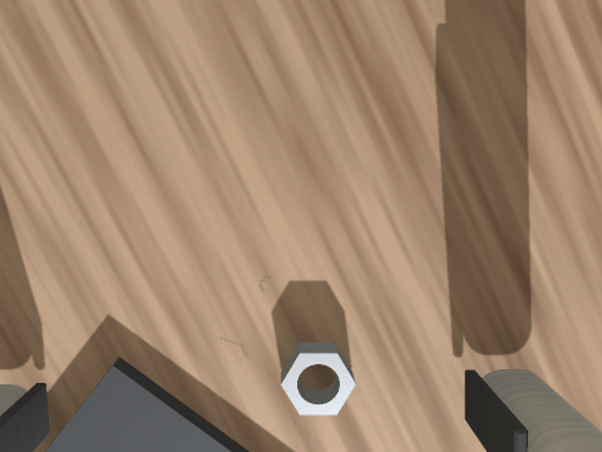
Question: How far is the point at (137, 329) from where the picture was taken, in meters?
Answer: About 0.125 m

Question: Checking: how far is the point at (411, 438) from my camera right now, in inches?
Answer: About 5.1 in

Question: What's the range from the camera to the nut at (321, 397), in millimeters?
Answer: About 124 mm

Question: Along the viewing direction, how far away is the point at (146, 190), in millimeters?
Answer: About 120 mm

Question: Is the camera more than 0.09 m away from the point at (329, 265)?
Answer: Yes

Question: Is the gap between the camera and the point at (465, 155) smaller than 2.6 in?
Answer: No

